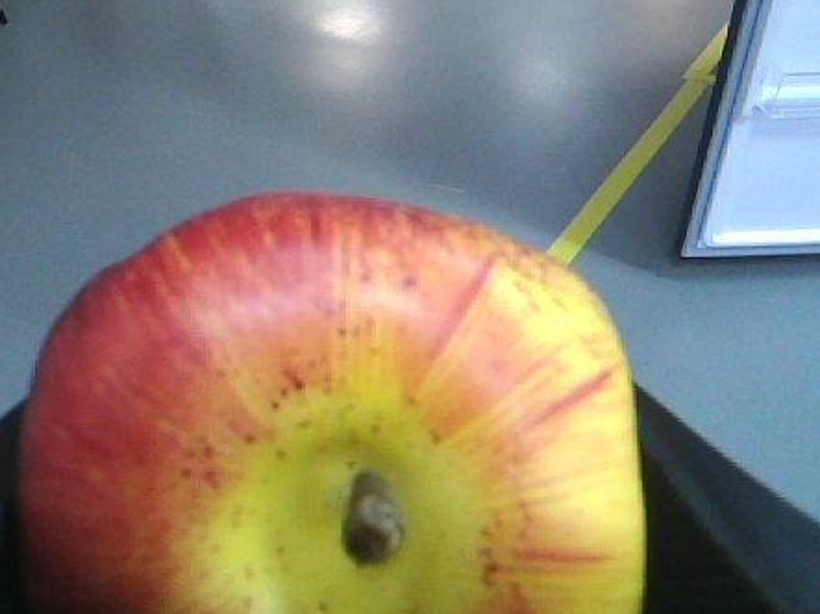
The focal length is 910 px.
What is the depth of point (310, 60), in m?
2.637
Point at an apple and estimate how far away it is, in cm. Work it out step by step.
Location: (328, 428)
Edge pixels: (23, 436), (635, 436)
Size in pixels = 635 - 23 = 612 px
Physical size ≈ 6.0 cm
Distance from the camera = focal length * physical size / size in pixels = 910 * 6.0 / 612 = 8.9 cm
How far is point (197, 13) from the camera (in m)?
2.906
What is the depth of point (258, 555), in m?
0.086
